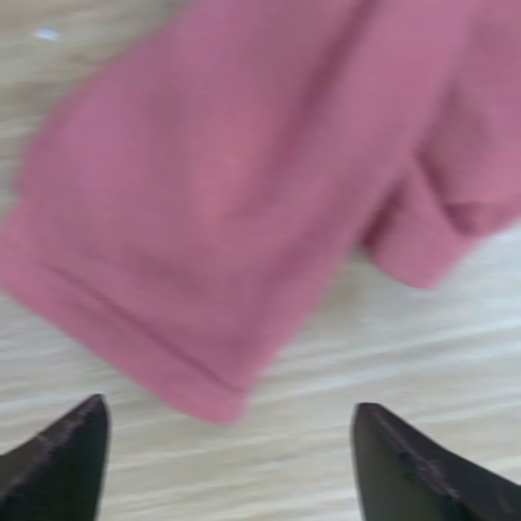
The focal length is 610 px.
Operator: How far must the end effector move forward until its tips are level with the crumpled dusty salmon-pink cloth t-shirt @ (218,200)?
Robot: 10.1 cm
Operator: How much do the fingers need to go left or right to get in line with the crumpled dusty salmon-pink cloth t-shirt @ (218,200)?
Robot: 0.7 cm to the left
